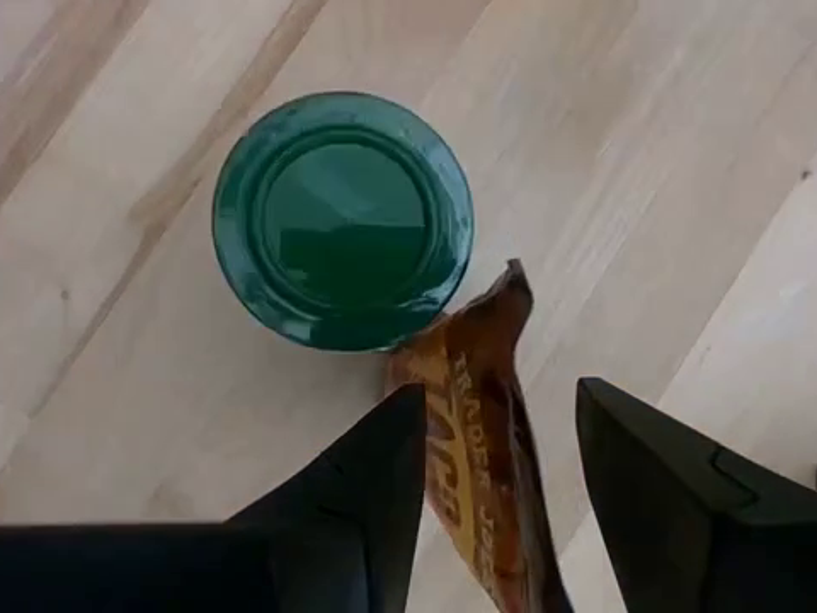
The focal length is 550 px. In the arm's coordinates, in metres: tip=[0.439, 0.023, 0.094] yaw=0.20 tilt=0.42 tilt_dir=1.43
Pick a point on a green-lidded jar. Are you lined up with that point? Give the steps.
Green-lidded jar: at (341, 217)
Where the gripper would land: (493, 402)
Error right in the image: about -0.030 m
Error up in the image: about 0.034 m
Image right, in the arm's axes = (cos(yaw), sin(yaw)) = (cos(0.20), sin(0.20)) = (0.980, 0.199)
Image up, in the arm's axes = (-sin(yaw), cos(yaw)) = (-0.199, 0.980)
Move = error right * image right + error up * image up = -0.030 * (0.980, 0.199) + 0.034 * (-0.199, 0.980) = (-0.036, 0.027) m
Target = tip + move = (0.439, 0.023) + (-0.036, 0.027) = (0.403, 0.050) m
Length of the move = sqrt((-0.036)^2 + 0.027^2) = 0.045 m
Lined up (within 0.02 m)? 0.045 >= 0.02, so no
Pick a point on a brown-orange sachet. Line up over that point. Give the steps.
Brown-orange sachet: at (470, 458)
Where the gripper would land: (493, 402)
Error right in the image: about -0.004 m
Error up in the image: about -0.011 m
Image right, in the arm's axes = (cos(yaw), sin(yaw)) = (cos(0.20), sin(0.20)) = (0.980, 0.199)
Image up, in the arm's axes = (-sin(yaw), cos(yaw)) = (-0.199, 0.980)
Move = error right * image right + error up * image up = -0.004 * (0.980, 0.199) + (-0.011) * (-0.199, 0.980) = (-0.002, -0.012) m
Target = tip + move = (0.439, 0.023) + (-0.002, -0.012) = (0.437, 0.011) m
Length of the move = sqrt((-0.002)^2 + (-0.012)^2) = 0.012 m
Lined up before moving (within 0.02 m)? 0.012 < 0.02, so yes
